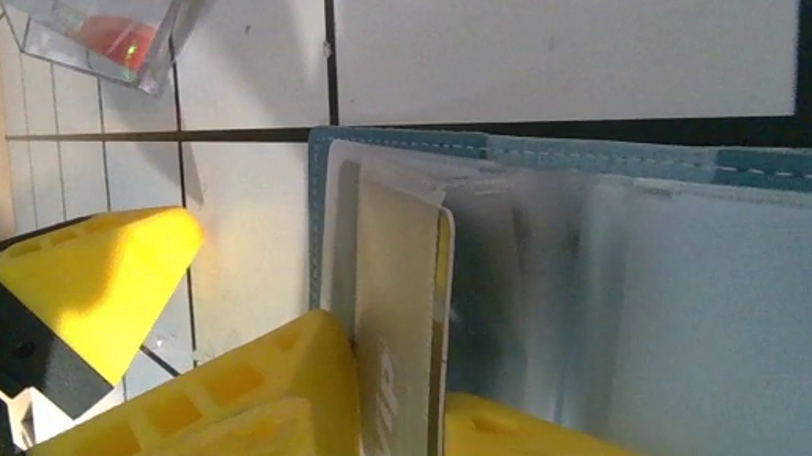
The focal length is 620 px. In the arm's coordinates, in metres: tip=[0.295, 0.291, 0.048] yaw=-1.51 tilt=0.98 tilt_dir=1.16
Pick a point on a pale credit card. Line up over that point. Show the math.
Pale credit card: pixel (397, 286)
Where the gripper would land: (410, 413)
Gap right in the image ≈ -0.006 m
Gap up in the image ≈ 0.019 m
Image right, in the arm's axes = (cos(yaw), sin(yaw)) = (cos(-1.51), sin(-1.51)) = (0.061, -0.998)
Image up, in the arm's axes = (-sin(yaw), cos(yaw)) = (0.998, 0.061)
Move = gap right × image right + gap up × image up = -0.006 × (0.061, -0.998) + 0.019 × (0.998, 0.061) = (0.019, 0.007) m
Target = tip + move = (0.295, 0.291) + (0.019, 0.007) = (0.314, 0.298) m
Length of the move = √(0.019² + 0.007²) = 0.02025 m
Lined up to begin with (within 0.02 m)? 0.02025 ≥ 0.02, so no
